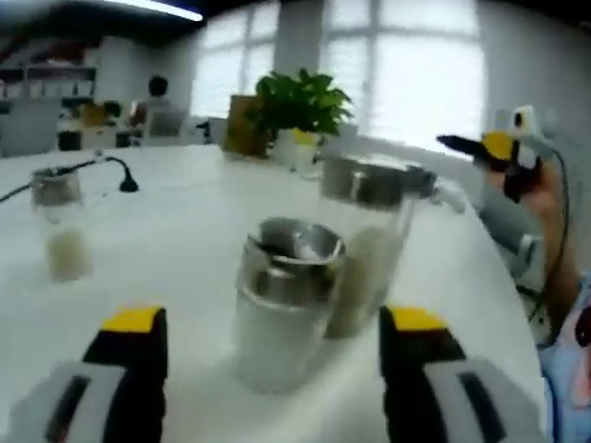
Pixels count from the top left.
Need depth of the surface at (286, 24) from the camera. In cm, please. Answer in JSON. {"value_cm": 246.9}
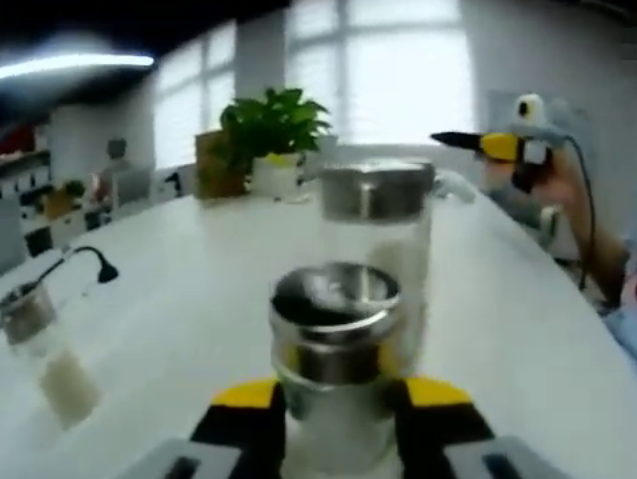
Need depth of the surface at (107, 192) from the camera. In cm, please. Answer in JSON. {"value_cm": 192.4}
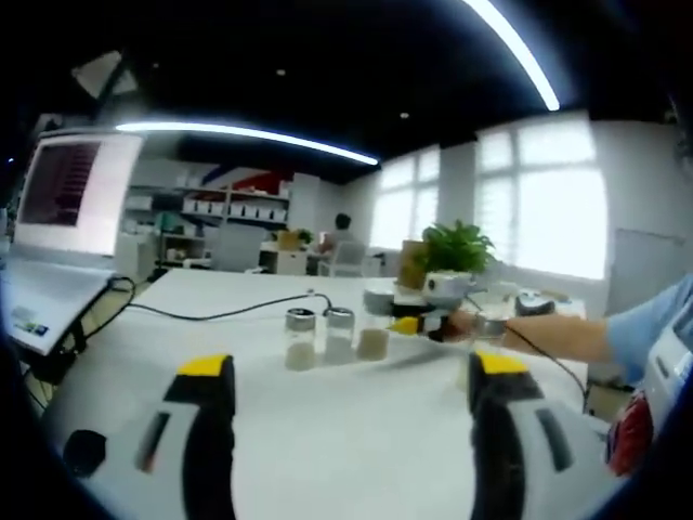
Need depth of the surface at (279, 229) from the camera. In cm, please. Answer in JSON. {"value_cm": 505.7}
